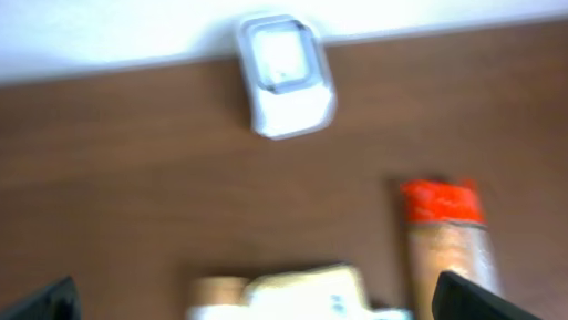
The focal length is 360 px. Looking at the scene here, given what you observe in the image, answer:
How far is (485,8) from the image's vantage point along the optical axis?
0.591m

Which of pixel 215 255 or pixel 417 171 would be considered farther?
pixel 417 171

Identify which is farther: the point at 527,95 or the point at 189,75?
the point at 527,95

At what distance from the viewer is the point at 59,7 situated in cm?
38.4

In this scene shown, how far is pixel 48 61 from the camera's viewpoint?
445 millimetres

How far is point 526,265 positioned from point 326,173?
267 mm

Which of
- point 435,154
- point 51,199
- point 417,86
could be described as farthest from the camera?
point 417,86

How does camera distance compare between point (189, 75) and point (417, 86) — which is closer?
point (189, 75)

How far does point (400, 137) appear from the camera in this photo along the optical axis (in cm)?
50.0

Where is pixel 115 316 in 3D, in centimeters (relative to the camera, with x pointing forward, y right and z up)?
(35.5, -17.4, -16.1)

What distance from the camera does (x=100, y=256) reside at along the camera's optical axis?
0.376m

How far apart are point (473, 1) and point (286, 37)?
32.6 centimetres

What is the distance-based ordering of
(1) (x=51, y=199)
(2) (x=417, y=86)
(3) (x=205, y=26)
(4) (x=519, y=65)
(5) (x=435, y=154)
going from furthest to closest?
(4) (x=519, y=65) > (2) (x=417, y=86) > (5) (x=435, y=154) > (3) (x=205, y=26) > (1) (x=51, y=199)

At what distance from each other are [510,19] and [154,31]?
0.582 metres

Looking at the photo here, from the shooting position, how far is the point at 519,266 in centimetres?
45.1

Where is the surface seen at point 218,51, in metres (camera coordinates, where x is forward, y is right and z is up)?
(0.511, -0.094, 0.155)

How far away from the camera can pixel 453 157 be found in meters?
0.501

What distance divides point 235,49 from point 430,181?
32.2cm

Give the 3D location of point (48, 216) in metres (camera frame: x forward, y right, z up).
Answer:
(0.384, -0.266, -0.064)

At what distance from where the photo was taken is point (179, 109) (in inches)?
18.30

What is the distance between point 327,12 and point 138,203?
356mm

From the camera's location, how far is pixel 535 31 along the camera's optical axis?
24.83 inches

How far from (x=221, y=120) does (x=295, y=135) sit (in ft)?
0.321
